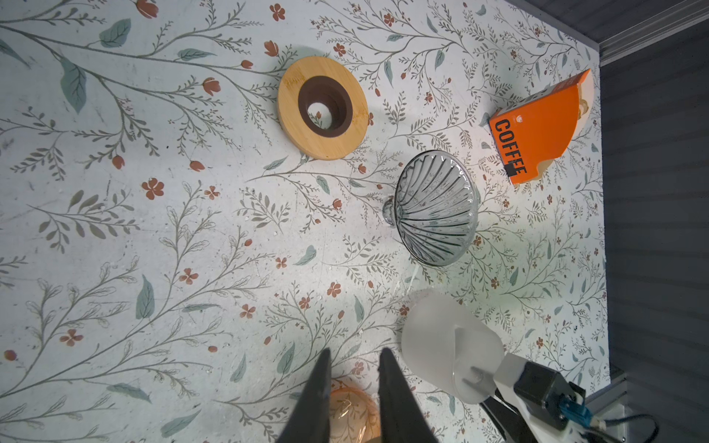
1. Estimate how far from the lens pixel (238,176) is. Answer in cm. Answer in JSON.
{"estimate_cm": 25.0}
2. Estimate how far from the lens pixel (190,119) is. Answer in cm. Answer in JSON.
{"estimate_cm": 23.4}
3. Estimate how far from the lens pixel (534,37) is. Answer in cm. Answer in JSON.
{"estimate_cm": 46.3}
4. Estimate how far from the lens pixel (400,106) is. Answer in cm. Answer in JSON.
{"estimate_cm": 33.5}
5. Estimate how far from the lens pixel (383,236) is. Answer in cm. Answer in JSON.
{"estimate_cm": 32.0}
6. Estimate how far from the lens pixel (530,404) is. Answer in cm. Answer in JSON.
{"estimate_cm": 19.9}
